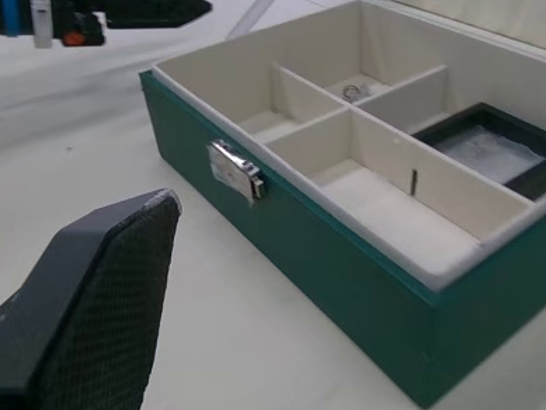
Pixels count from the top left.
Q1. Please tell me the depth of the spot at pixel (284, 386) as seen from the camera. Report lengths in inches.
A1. 8.5 in

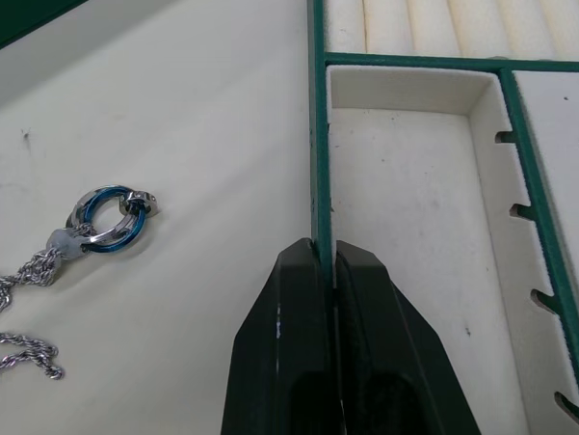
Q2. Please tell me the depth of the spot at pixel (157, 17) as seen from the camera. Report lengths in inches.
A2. 6.0 in

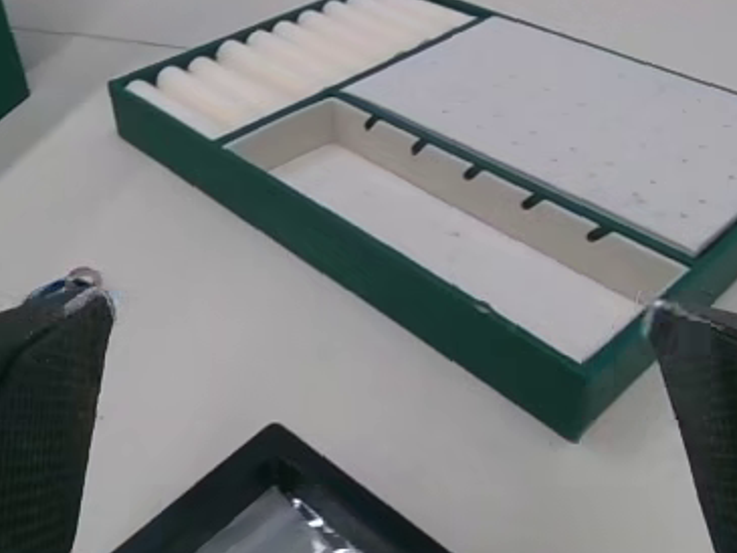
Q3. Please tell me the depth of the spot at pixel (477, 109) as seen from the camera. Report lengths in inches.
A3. 10.9 in

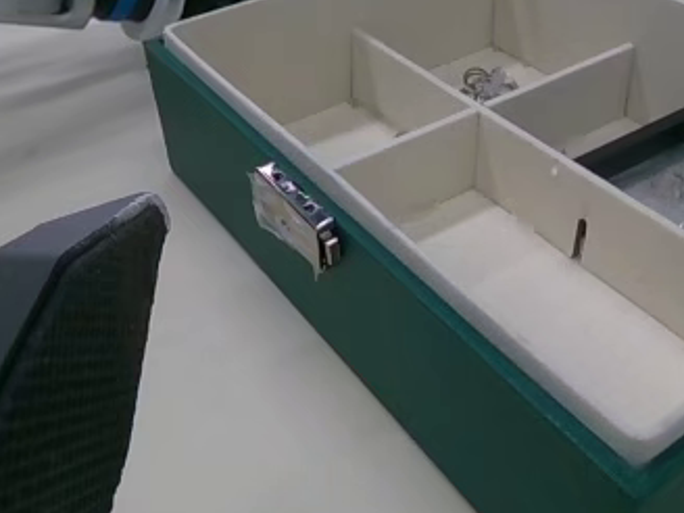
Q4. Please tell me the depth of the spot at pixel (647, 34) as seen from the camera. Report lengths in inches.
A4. 12.0 in

